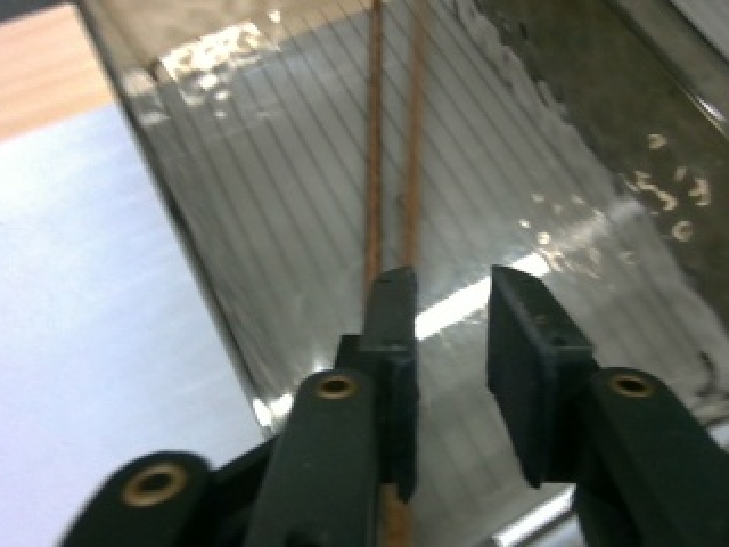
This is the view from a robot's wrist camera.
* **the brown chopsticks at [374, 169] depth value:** 9 inches
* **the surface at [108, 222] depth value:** 9 inches
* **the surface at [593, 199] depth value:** 8 inches
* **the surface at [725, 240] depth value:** 6 inches
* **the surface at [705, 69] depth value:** 6 inches
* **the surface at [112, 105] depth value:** 9 inches
